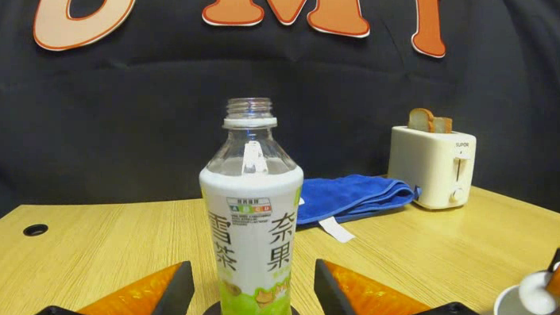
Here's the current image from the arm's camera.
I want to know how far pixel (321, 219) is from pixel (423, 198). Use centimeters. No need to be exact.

22 centimeters.

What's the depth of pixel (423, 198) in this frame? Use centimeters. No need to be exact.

44 centimeters.

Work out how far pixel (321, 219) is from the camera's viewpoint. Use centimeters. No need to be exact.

40 centimeters.

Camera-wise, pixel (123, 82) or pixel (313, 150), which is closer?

Pixel (123, 82).

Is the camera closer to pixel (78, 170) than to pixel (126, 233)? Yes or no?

No.

